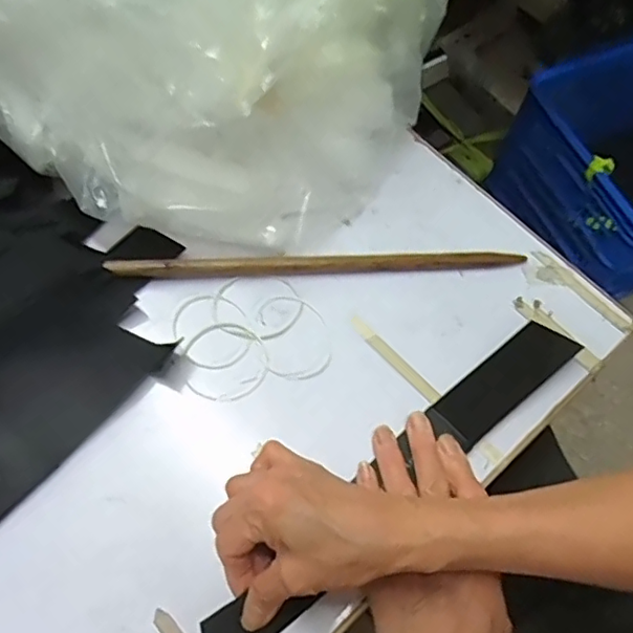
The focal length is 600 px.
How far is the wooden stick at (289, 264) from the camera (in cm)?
45.5
